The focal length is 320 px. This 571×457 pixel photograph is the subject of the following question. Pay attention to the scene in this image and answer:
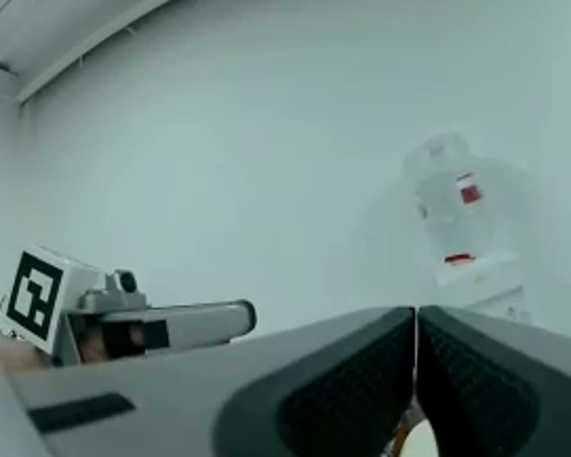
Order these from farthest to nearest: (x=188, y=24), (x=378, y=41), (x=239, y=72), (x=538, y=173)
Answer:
(x=188, y=24), (x=239, y=72), (x=378, y=41), (x=538, y=173)

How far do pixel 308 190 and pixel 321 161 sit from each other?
0.15 m

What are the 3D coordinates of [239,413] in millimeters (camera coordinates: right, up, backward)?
(-12, -39, -70)

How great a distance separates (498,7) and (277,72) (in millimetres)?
1210

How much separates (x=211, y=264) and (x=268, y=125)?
2.540 ft

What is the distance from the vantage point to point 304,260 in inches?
61.43

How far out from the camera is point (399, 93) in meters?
1.30

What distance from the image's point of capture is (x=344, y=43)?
1403mm

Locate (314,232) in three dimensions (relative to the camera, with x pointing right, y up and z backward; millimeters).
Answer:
(134, -21, -1527)

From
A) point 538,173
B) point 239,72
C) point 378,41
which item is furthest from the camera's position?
point 239,72

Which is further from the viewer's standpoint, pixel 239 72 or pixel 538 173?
pixel 239 72

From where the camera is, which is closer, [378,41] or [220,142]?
[378,41]

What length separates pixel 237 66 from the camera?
1672 millimetres

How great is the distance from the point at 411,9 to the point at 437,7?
13.3 centimetres

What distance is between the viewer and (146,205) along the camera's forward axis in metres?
1.97

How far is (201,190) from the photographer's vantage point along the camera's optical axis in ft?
5.88

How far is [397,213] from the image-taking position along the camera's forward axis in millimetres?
1355

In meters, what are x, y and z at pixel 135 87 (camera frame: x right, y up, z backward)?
(-1.019, 0.837, -2.008)

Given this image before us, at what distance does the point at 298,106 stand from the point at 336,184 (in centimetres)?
44.0

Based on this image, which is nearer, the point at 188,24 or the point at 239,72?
the point at 239,72

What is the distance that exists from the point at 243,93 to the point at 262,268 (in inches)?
35.38

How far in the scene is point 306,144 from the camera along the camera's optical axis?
4.973 feet

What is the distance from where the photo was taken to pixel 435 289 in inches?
51.60
